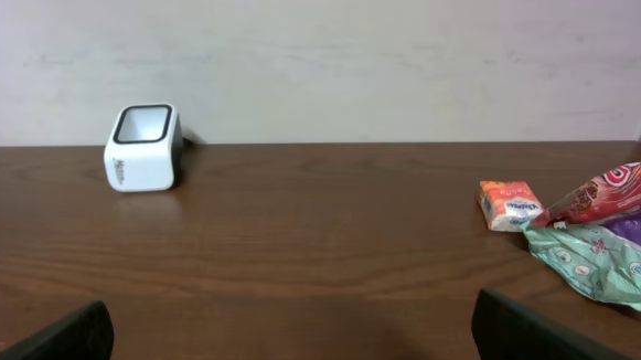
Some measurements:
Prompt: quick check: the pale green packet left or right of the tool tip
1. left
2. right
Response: 2. right

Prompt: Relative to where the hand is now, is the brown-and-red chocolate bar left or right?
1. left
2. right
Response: 2. right

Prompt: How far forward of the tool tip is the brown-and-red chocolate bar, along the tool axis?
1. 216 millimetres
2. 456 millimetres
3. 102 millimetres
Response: 1. 216 millimetres

